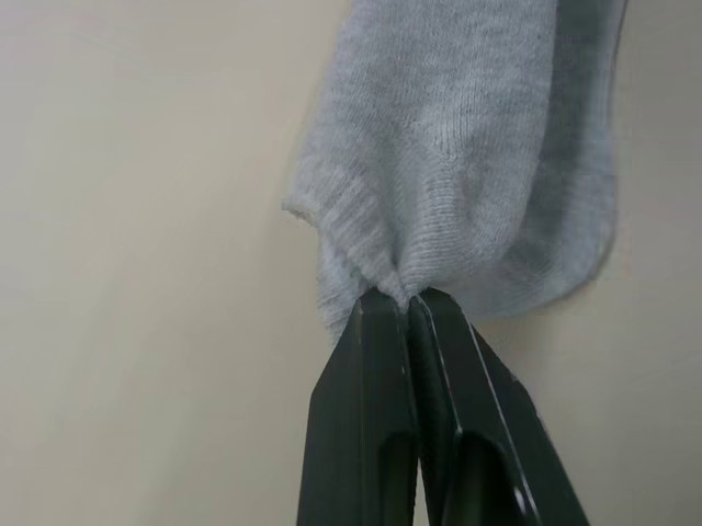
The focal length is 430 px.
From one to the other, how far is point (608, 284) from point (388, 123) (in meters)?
0.082

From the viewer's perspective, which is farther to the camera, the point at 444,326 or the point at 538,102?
the point at 538,102

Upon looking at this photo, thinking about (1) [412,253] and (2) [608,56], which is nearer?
(1) [412,253]

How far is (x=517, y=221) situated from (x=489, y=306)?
0.025 metres

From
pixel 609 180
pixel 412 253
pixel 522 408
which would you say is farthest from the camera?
pixel 609 180

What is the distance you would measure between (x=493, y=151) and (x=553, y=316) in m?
0.055

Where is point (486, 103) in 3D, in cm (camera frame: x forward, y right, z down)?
(10.9, 3.4, -4.0)

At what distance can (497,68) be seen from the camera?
112 mm

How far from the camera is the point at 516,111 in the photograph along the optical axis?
0.365ft

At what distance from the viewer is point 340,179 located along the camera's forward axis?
9.7 centimetres

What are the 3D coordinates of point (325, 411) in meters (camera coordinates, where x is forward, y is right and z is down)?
(0.062, -0.004, 0.022)

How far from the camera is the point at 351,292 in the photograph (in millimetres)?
90

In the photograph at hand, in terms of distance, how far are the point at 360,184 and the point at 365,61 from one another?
0.038m

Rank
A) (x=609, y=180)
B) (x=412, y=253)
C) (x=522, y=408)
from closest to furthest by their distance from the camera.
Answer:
(x=522, y=408)
(x=412, y=253)
(x=609, y=180)

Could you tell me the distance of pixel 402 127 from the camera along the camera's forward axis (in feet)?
0.353

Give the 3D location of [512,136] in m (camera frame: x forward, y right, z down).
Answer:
(0.110, 0.041, -0.032)

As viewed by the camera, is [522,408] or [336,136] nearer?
[522,408]

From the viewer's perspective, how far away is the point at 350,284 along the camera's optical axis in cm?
9.0

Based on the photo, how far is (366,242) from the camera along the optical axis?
0.092 meters

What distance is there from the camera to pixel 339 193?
95mm

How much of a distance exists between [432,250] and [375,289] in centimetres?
1.5

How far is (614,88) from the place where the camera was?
0.136 meters
